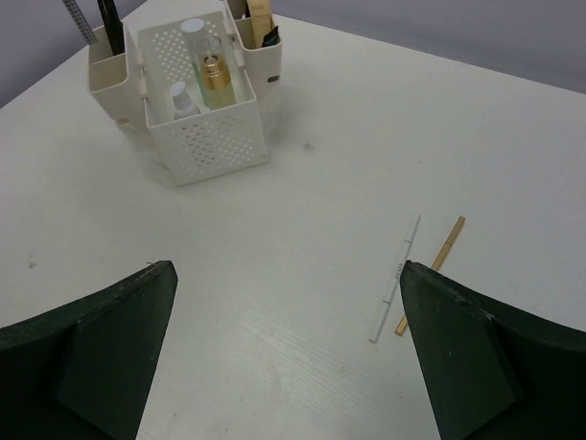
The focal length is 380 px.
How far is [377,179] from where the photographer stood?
45.4 centimetres

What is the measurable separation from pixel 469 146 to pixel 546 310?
8.33 inches

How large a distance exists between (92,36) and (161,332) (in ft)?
1.350

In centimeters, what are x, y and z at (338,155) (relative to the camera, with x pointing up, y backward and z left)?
(8.2, -47.8, -5.7)

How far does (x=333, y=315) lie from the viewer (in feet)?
1.203

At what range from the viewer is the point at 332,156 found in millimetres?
478

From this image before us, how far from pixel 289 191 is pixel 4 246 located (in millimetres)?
346

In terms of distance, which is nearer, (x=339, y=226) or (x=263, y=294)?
(x=263, y=294)

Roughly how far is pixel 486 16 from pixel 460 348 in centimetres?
58.7

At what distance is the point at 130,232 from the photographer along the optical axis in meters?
0.437

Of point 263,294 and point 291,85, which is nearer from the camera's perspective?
point 263,294

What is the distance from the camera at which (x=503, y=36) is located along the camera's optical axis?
54.0 centimetres

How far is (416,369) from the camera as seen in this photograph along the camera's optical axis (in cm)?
33.5

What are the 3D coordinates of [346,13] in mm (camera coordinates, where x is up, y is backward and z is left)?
(355, -645, -92)

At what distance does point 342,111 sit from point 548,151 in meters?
0.257

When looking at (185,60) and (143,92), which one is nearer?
(143,92)

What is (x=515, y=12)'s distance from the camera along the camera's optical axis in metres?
0.509

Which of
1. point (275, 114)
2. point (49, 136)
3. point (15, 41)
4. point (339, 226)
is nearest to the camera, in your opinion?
point (339, 226)

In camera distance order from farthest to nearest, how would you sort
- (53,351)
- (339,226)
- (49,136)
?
(49,136)
(339,226)
(53,351)

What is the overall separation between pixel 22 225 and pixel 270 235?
0.310 meters

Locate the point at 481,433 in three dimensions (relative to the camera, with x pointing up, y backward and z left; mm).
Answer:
(-49, -87, -43)

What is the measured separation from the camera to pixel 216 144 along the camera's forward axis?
429 millimetres

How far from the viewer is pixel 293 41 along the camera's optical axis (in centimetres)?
62.2
